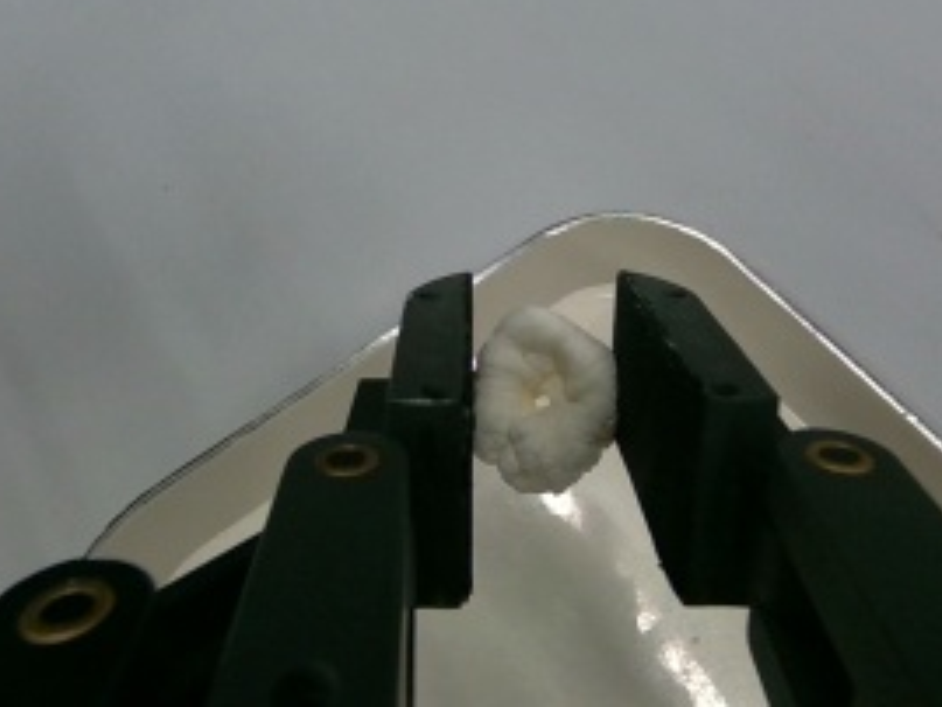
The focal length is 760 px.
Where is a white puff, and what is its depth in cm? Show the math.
Location: (544, 383)
Endpoints: (546, 309), (546, 488)
Size in pixels = 488 - 309 = 179 px
Real size ≈ 2.0 cm
Depth = focal length · real size / size in pixels = 760 · 2.0 / 179 = 8.5 cm
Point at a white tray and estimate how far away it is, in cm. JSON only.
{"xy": [576, 631], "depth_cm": 13.8}
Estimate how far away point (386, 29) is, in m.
0.230
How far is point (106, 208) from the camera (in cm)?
20.3
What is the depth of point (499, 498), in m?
0.152
